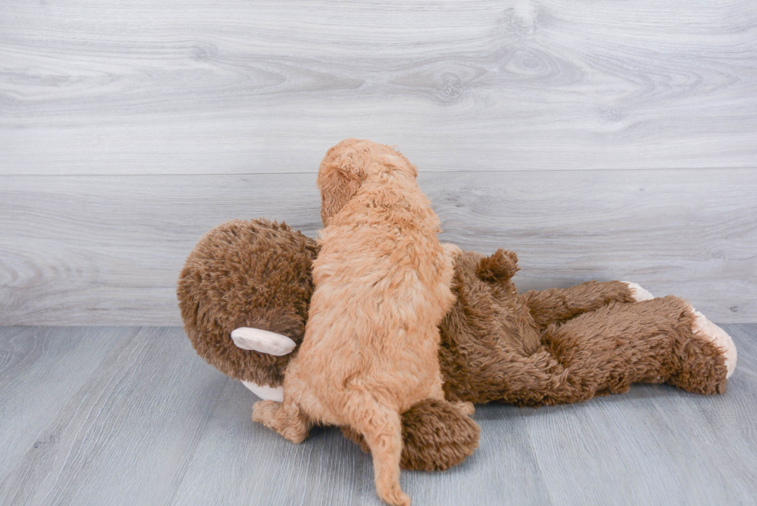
**Question:** How far does the brown stuffed animal lie from the point of view of this shot? A rough figure will do.
**Answer:** 738 mm

**Question:** Estimate the camera's range to the spot at 32,401. A rough figure will do.
**Answer:** 795 mm

**Question:** Length of the straight line joining the spot at 188,229 and the brown stuffed animal at 470,335? A rough figure will do.
**Answer:** 396 mm

**Question:** Check whether the distance from the camera to the spot at 188,229 is below 2000 mm. (Y/N)
**Answer:** Y

